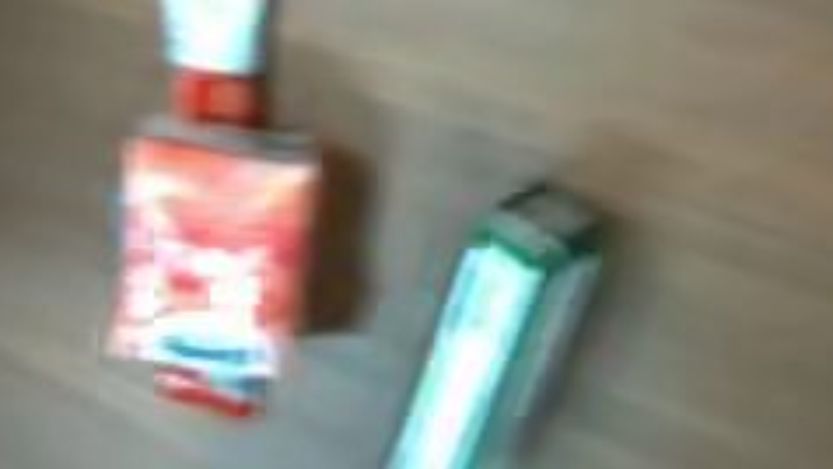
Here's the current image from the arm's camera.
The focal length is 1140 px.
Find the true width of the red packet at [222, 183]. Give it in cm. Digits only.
5.4
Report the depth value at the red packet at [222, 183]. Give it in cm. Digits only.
31.9
